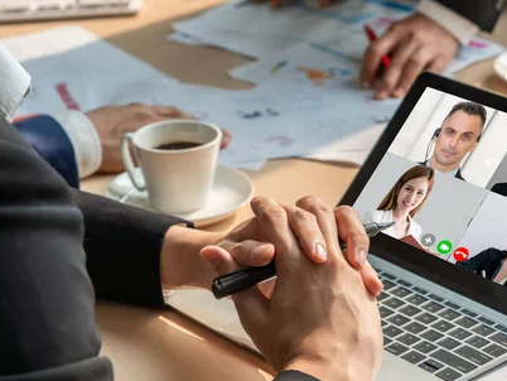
How long would the white saucer at (x=217, y=202) be if I held it up to a ruler, in cm? Answer: 13.3
How long would the black pen at (x=268, y=270) be if I held it up to a ruler, in cm? Answer: 14.2
Grasp planning: width of the white coffee cup at (x=174, y=164), in cm? Answer: 8.5
